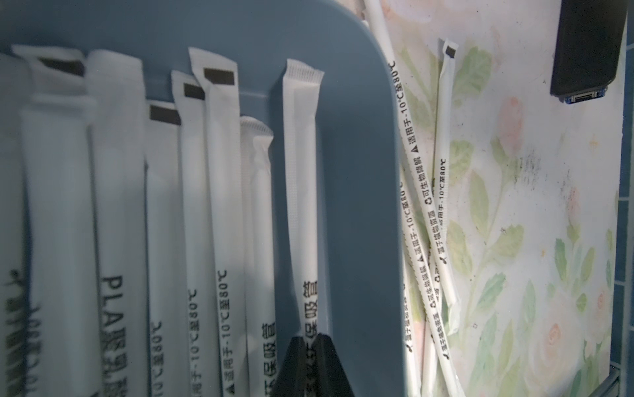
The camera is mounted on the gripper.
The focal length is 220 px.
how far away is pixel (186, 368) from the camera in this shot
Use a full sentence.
The depth of pixel (186, 368) is 8.4 centimeters.
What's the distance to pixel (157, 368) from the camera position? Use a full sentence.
The range from the camera to pixel (157, 368) is 7.9 centimeters.
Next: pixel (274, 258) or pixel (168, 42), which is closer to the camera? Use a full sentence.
Checking pixel (274, 258) against pixel (168, 42), the one with less depth is pixel (168, 42).
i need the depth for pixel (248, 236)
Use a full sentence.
Pixel (248, 236) appears at a camera distance of 9.3 centimeters.
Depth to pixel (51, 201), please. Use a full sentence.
The distance between the lens and pixel (51, 201) is 6.8 centimeters.
